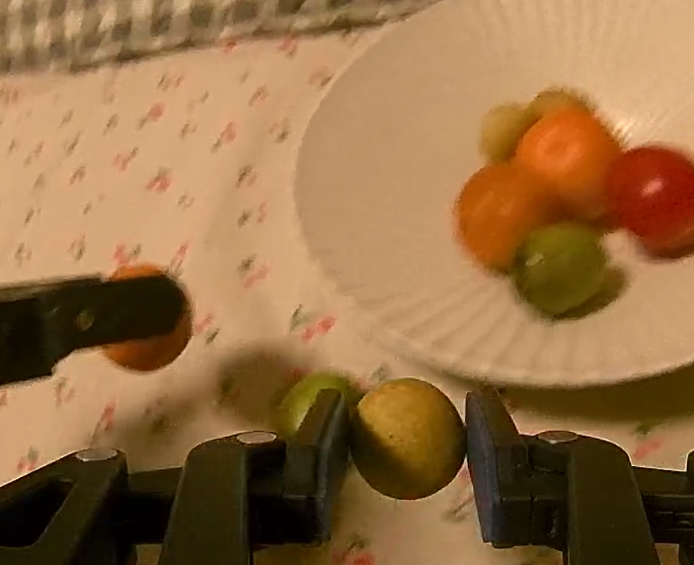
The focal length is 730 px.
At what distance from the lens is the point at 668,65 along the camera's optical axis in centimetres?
27.9

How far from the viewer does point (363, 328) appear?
0.275 meters

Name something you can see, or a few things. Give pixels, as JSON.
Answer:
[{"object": "green fruit", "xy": [308, 398]}]

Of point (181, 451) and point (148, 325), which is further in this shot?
point (181, 451)

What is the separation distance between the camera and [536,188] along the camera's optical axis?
0.779ft

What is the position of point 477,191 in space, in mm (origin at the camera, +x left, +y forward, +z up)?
(-44, 243, 30)

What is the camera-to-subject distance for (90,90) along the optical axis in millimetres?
454

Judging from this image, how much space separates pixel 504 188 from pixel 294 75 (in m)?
0.186

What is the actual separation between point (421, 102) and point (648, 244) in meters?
0.121

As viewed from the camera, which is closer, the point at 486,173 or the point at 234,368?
the point at 486,173

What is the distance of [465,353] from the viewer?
0.698 feet

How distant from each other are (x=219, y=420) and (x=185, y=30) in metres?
0.262

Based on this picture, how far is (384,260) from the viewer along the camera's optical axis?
25.7cm

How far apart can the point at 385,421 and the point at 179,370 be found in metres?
0.179

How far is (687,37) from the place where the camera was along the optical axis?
0.902ft

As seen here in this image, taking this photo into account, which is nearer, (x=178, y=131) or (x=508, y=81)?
(x=508, y=81)

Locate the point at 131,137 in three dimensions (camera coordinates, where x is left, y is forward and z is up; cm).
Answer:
(12.4, 40.4, 8.1)

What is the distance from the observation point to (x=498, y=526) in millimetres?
92
